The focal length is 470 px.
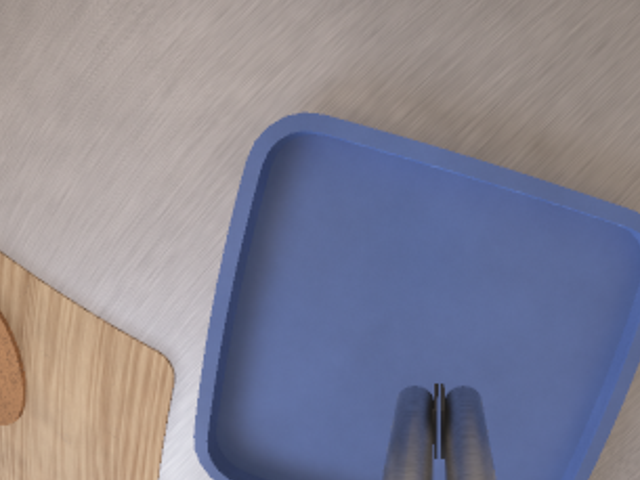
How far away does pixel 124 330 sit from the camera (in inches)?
9.64

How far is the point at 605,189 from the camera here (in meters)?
0.184

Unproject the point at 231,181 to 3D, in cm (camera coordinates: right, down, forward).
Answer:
(-4.2, -2.7, 22.2)

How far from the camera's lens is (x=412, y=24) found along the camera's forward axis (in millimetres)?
196

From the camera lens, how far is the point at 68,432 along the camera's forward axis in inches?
10.41

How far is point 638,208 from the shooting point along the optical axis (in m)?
0.181

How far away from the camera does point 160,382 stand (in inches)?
9.49

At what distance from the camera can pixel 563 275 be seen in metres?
0.189

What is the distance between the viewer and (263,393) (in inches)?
8.92

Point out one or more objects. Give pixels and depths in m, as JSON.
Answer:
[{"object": "tray", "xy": [416, 304], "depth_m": 0.205}]
